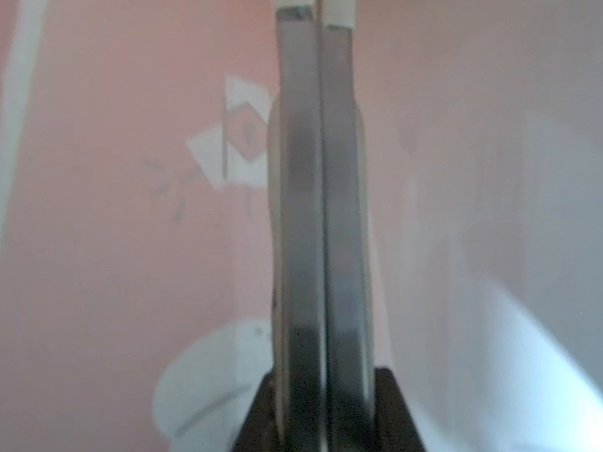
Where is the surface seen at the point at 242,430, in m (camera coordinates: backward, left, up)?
(-0.080, 0.011, -0.035)

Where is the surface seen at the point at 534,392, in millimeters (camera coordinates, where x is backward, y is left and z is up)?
(-125, -72, -47)

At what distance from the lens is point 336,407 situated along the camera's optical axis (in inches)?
2.96

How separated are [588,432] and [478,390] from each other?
0.035 metres

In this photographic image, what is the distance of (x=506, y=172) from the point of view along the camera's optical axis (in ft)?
0.385

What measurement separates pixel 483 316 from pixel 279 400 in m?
0.088

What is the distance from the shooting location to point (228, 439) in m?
0.201

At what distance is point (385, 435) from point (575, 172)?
8.1cm

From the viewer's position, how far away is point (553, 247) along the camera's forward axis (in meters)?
0.110

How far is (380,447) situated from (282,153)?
5.1 cm

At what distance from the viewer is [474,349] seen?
0.462ft

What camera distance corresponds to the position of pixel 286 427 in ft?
0.249

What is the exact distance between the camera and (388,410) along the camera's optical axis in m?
0.077

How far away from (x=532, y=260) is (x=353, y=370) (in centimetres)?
7.4

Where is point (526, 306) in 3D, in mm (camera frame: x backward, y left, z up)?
(-121, -69, -22)

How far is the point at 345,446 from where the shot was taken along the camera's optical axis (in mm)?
74

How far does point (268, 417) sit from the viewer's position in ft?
0.267
